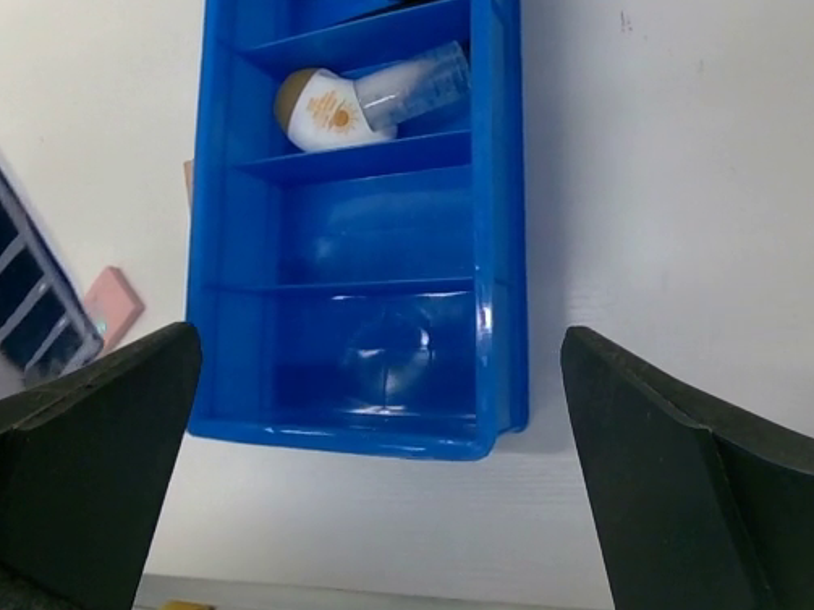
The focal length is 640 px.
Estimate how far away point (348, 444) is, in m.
0.333
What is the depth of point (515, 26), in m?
0.403
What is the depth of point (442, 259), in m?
0.406
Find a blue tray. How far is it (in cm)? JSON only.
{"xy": [405, 290], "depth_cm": 40.2}
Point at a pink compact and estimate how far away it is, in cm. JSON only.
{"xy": [114, 303], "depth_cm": 52.4}
